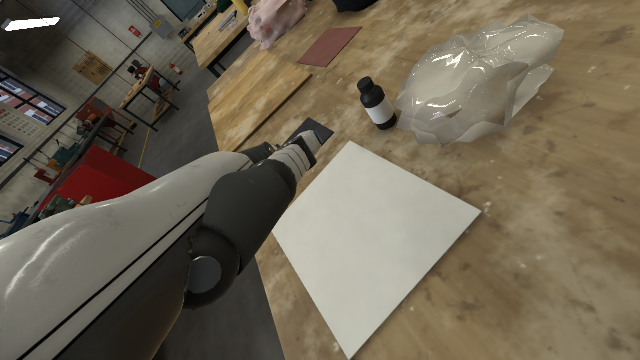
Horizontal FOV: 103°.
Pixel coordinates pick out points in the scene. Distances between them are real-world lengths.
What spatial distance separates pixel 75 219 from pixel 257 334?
5.523 ft

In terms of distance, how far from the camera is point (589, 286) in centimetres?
24.9

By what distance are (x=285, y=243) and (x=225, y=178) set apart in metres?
0.404

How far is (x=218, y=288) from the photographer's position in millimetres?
94

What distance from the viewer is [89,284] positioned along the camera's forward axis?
63 mm

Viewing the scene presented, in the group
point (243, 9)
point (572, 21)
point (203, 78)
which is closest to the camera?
point (572, 21)

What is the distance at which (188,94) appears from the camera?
6.403 metres

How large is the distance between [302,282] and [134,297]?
395 millimetres

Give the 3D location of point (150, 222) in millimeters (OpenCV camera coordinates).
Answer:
(-54, 14, 82)

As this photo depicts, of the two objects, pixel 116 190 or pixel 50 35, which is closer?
pixel 116 190

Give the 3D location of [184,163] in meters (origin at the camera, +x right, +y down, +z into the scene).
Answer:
(-1.996, -0.243, 3.792)

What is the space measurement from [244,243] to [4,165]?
7767 millimetres

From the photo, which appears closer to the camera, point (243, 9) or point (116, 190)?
point (243, 9)

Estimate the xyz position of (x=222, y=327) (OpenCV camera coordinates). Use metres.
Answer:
(-0.628, 0.950, 1.658)

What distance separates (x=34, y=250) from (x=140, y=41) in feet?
36.597

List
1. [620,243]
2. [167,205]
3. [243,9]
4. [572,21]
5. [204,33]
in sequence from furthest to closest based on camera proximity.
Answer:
[204,33] > [243,9] > [572,21] > [620,243] > [167,205]

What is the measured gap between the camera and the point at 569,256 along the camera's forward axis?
268 millimetres

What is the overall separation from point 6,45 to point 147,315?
39.527 feet

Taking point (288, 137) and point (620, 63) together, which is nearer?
point (620, 63)

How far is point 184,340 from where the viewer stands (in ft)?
5.883

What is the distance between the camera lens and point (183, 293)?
8.4 centimetres

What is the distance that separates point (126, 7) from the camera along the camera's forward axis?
789.1 centimetres

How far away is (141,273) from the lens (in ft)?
0.235
